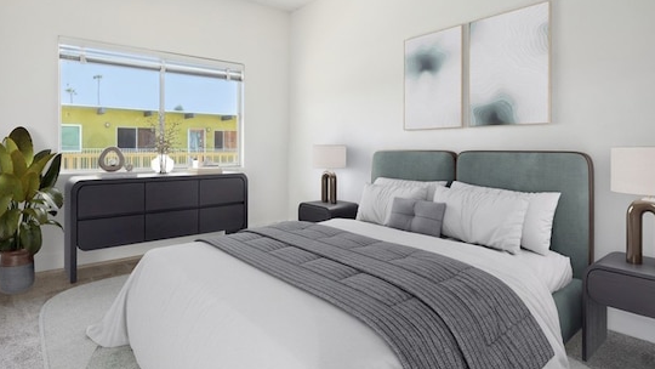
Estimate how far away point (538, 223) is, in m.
2.48
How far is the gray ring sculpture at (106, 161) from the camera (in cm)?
391.4
